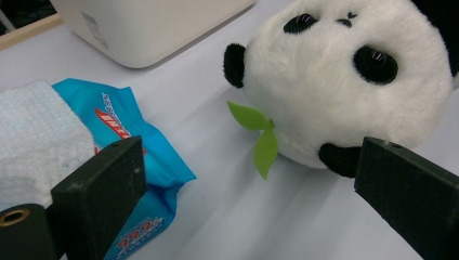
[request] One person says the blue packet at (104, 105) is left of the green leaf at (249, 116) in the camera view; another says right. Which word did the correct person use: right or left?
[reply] left
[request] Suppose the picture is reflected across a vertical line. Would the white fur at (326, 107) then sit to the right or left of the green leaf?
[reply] left
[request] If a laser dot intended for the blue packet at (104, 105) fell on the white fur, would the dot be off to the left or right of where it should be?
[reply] right
